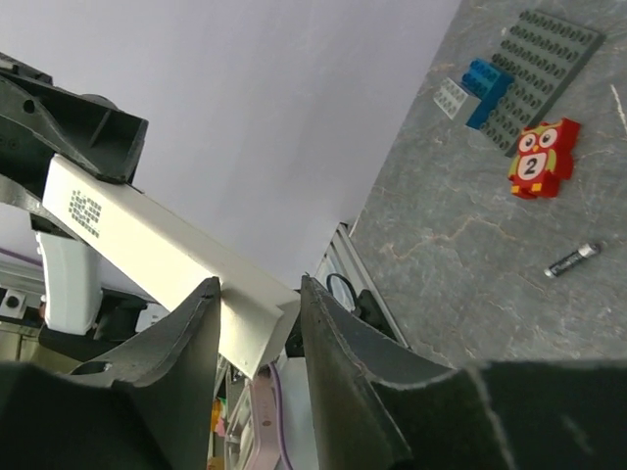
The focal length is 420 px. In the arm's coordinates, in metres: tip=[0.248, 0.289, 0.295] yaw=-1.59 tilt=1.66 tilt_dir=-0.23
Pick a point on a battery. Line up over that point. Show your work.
Battery: pixel (588, 250)
Going straight down, the gripper lands at: (260, 284)
Error right in the image ≈ -0.002 m
Error up in the image ≈ 0.148 m
Image right, in the arm's axes = (cos(yaw), sin(yaw)) = (cos(-1.59), sin(-1.59)) = (-0.019, -1.000)
Image up, in the arm's axes = (-sin(yaw), cos(yaw)) = (1.000, -0.019)
Move = error right · image right + error up · image up = -0.002 · (-0.019, -1.000) + 0.148 · (1.000, -0.019) = (0.148, -0.001) m
New position = tip + move = (0.248, 0.289) + (0.148, -0.001) = (0.396, 0.288) m
Distance to move = √(0.148² + (-0.001)²) = 0.148 m
Already lined up (within 0.02 m)? 0.148 ≥ 0.02, so no
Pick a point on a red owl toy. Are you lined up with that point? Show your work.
Red owl toy: pixel (542, 164)
Going straight down, the gripper lands at: (260, 284)
Error right in the image ≈ 0.024 m
Error up in the image ≈ 0.238 m
Image right, in the arm's axes = (cos(yaw), sin(yaw)) = (cos(-1.59), sin(-1.59)) = (-0.019, -1.000)
Image up, in the arm's axes = (-sin(yaw), cos(yaw)) = (1.000, -0.019)
Move = error right · image right + error up · image up = 0.024 · (-0.019, -1.000) + 0.238 · (1.000, -0.019) = (0.238, -0.029) m
New position = tip + move = (0.248, 0.289) + (0.238, -0.029) = (0.486, 0.260) m
Distance to move = √(0.238² + (-0.029)²) = 0.240 m
Lined up (within 0.02 m)? 0.240 ≥ 0.02, so no
